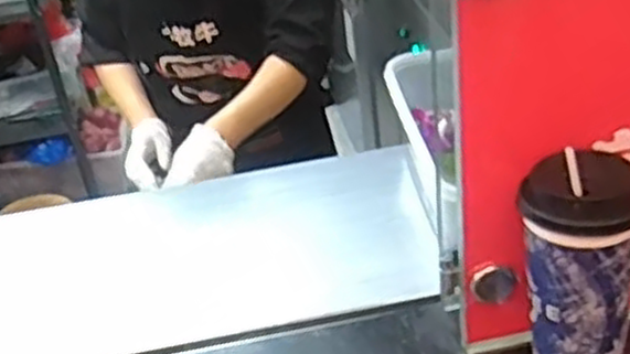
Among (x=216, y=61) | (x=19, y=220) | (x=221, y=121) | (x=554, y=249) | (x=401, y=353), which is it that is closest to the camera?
(x=554, y=249)

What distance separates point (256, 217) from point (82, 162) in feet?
6.632

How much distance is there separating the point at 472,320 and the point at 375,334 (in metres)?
0.090

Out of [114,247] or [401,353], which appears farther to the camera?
[114,247]

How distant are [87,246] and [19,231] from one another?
0.255 feet

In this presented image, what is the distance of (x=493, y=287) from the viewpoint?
0.701 m

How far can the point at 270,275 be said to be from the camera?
0.986m

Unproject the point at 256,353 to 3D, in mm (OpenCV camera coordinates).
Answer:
(-51, 153, 728)

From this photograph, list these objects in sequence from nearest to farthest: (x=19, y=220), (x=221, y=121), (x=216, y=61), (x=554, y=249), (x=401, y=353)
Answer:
(x=554, y=249), (x=401, y=353), (x=19, y=220), (x=221, y=121), (x=216, y=61)

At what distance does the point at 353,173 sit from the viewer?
0.962 m

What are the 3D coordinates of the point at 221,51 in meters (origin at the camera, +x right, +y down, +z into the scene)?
(-0.159, -0.213, 1.439)

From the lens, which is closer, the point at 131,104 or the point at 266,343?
the point at 266,343

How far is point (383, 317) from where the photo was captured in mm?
745

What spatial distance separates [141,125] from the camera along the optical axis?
147.5 centimetres

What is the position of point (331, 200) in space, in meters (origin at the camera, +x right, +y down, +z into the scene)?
(0.019, 0.027, 0.965)

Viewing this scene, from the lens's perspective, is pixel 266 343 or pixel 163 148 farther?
pixel 163 148

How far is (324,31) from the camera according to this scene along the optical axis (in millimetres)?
1376

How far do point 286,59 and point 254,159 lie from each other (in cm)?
27.3

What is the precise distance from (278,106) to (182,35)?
205 millimetres

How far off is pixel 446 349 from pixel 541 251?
0.166 metres

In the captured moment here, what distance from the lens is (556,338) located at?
61.1 cm

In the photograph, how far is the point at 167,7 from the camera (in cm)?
143.5

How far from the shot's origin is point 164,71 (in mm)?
1497
